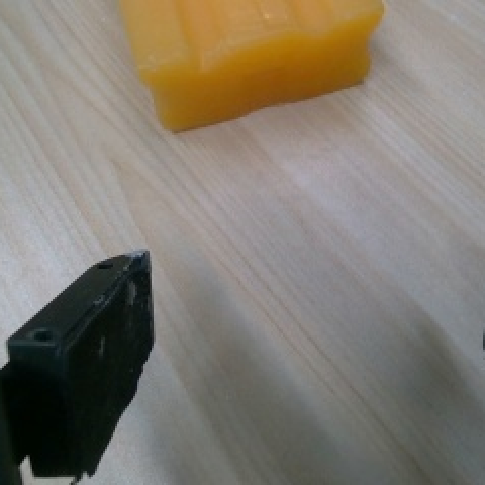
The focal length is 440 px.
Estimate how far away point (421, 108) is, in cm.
14.6
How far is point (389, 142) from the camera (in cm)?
14.2
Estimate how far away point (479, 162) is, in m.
0.140
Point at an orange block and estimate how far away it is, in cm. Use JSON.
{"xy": [233, 55], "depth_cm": 12.1}
